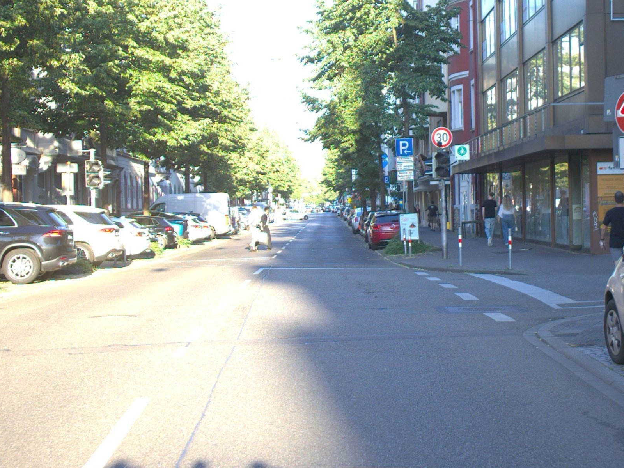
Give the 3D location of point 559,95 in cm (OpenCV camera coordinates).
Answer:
(784, -436, 4228)

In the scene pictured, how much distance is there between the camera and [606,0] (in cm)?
3447

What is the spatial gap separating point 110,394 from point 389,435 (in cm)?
285

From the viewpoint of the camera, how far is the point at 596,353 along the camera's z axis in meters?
13.3

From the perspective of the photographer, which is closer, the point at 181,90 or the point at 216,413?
the point at 216,413

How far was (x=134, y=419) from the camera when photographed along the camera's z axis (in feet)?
31.2

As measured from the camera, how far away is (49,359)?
13.4 metres

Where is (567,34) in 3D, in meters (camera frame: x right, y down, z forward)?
(7.74, -6.01, 40.38)

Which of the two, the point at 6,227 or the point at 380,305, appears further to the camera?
the point at 6,227

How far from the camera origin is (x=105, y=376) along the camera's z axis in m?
12.0

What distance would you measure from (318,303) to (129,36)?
1164 inches

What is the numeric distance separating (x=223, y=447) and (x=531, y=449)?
1.93 meters

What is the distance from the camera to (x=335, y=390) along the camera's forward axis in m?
11.0

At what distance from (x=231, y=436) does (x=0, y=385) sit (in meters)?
3.36

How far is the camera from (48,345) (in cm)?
1484

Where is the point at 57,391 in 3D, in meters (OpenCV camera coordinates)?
(-2.08, 1.28, 10.97)

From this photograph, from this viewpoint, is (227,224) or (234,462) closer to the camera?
(234,462)

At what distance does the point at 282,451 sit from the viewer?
8211 millimetres

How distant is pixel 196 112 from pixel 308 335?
124 ft

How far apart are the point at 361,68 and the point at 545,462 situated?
38.9m

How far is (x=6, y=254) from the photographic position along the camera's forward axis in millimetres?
29256

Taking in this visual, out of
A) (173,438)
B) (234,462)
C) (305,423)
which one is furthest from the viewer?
(305,423)

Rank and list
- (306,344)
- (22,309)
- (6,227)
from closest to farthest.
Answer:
(306,344)
(22,309)
(6,227)
